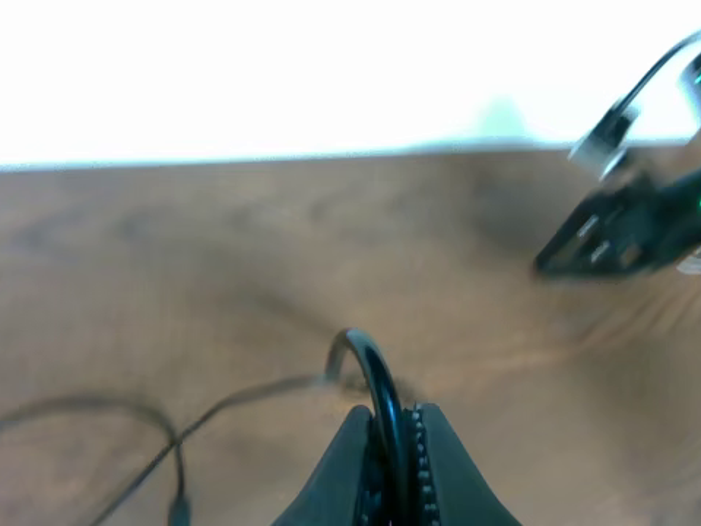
how much deeper in the frame is point (551,28) than point (415,443)
I need it in cm. 49.1 cm
Nearer to camera: point (285,244), or point (415,430)? point (415,430)
For this image, is point (146,297) less than 120 cm away from the camera? yes
Relative to point (101,468), how far back does point (406,336) sit? I need it in cm. 11.8 cm
